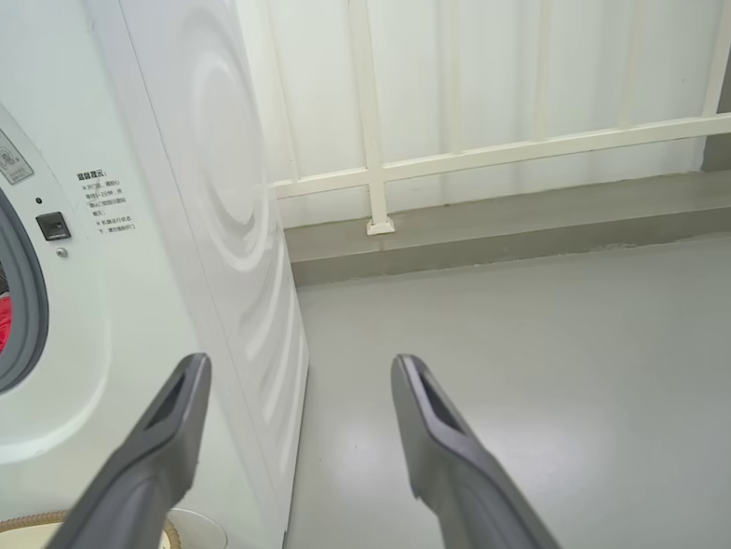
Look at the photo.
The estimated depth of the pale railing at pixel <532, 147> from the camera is 129.1 cm.
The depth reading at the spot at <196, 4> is 47.5 cm.
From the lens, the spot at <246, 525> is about 48.9 cm away.
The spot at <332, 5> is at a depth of 117.9 cm.
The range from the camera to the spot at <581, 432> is 71.2 cm.
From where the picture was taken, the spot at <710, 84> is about 122.9 cm away.
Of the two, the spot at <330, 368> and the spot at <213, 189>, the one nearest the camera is the spot at <213, 189>.
